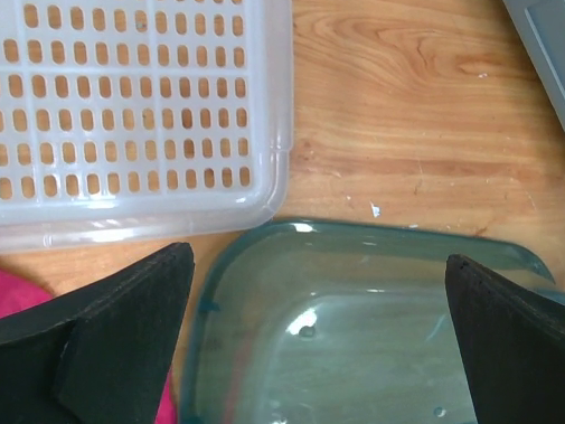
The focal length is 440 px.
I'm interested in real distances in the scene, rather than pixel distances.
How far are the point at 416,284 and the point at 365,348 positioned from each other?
0.076 meters

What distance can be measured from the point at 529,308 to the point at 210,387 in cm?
32.5

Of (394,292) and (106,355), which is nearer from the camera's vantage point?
(106,355)

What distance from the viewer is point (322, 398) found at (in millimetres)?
398

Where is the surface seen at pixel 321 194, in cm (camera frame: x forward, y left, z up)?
(36.3, -3.3, 1.5)

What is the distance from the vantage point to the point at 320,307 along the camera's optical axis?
15.00 inches

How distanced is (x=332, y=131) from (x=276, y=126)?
0.047 metres

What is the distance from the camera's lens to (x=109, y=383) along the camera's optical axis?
0.320 ft

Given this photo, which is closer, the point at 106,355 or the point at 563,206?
the point at 106,355

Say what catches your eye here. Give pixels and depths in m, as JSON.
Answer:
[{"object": "large container", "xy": [346, 355], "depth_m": 0.396}]

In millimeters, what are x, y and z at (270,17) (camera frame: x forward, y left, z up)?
(327, 9, 147)

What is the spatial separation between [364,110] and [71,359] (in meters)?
0.317

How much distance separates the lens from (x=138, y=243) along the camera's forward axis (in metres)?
0.335

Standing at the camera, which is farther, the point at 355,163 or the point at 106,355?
the point at 355,163

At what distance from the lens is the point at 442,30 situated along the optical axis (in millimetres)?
365

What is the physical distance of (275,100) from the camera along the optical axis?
1.112 feet

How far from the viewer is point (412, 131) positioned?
1.226 ft

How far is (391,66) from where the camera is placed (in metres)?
0.359
